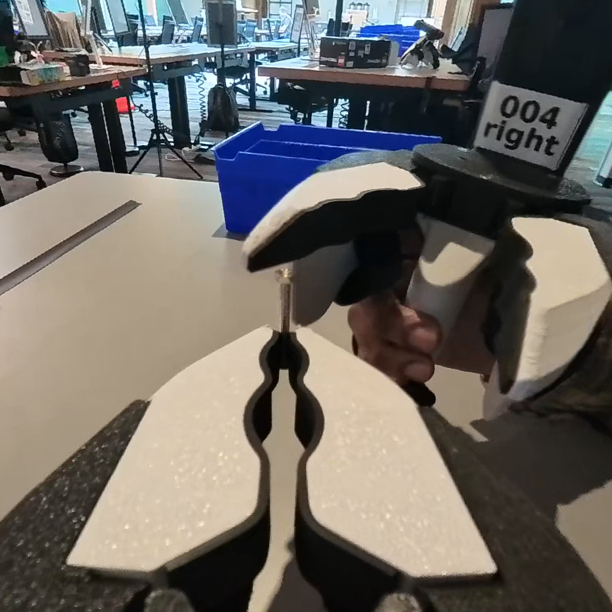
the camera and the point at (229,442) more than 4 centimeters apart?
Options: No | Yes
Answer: Yes
